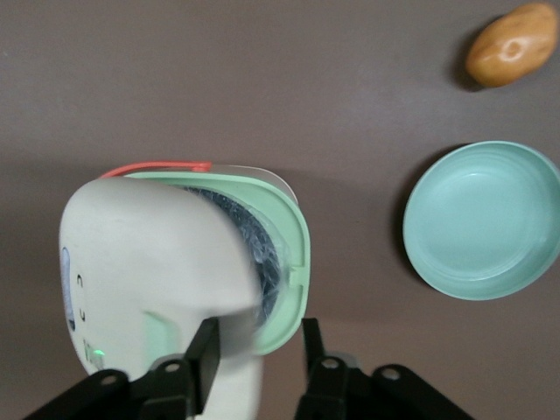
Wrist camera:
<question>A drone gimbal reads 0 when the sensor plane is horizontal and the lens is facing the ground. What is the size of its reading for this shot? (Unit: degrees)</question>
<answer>12 degrees.</answer>
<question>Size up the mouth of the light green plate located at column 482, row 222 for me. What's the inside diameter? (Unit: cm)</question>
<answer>19.2 centimeters.</answer>
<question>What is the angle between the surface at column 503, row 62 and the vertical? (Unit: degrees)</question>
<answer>68 degrees.</answer>
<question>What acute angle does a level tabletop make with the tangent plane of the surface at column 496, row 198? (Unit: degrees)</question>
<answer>1 degree.</answer>
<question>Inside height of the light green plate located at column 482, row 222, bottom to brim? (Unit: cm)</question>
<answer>1.6 centimeters.</answer>
